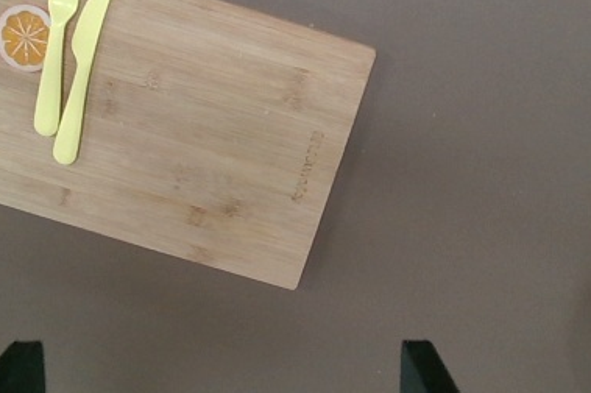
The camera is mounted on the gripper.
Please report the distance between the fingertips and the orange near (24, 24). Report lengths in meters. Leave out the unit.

0.440

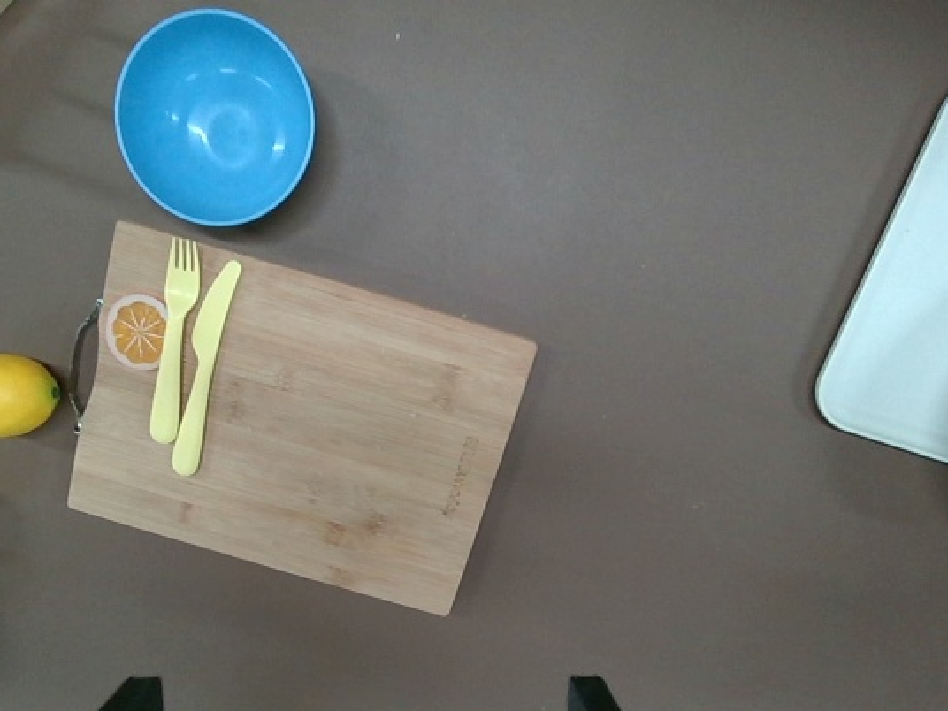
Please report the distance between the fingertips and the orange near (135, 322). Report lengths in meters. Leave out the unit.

0.442

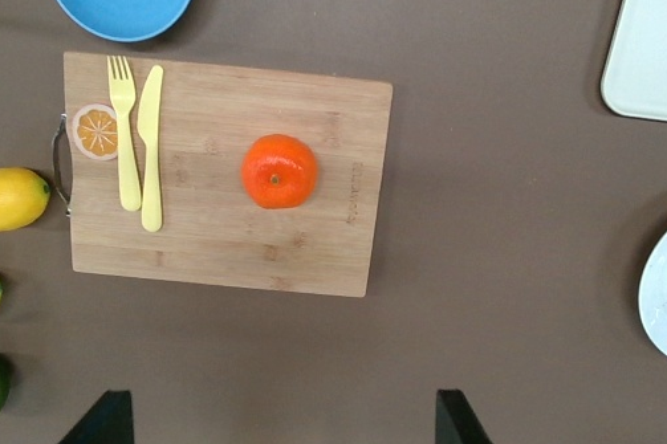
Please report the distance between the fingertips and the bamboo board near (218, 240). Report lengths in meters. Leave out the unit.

0.416

